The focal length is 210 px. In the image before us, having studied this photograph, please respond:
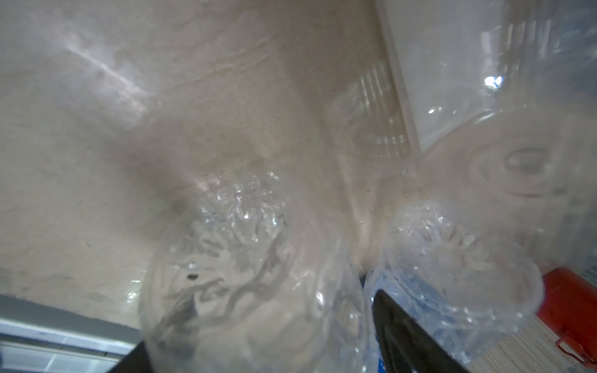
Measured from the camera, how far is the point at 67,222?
0.078 m

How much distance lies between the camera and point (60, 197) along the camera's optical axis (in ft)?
0.239

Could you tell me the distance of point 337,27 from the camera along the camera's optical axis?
0.223ft

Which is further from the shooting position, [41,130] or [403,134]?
[403,134]

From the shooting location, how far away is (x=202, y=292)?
0.282 ft

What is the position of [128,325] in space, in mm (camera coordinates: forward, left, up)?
(125, 95, -82)

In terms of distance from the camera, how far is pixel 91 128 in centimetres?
6.5

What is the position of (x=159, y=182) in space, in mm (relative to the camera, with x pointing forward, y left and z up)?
(80, 48, -1)

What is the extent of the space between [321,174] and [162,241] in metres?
0.077

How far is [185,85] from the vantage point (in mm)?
65

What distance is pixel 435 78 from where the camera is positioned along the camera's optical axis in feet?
0.290

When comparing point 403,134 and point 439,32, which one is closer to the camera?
point 439,32

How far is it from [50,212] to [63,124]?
0.112ft

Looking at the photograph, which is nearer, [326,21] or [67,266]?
[326,21]

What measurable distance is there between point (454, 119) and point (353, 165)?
0.184 feet

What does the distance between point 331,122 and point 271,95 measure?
27 millimetres

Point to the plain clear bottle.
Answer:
(252,274)

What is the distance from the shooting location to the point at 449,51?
8.3 cm
